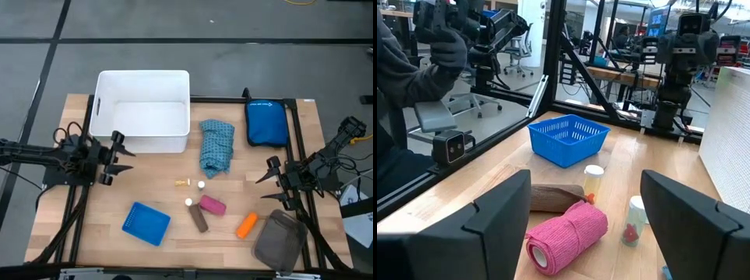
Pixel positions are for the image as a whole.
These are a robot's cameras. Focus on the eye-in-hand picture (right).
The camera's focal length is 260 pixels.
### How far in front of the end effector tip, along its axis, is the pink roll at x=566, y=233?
Around 114 millimeters to go.

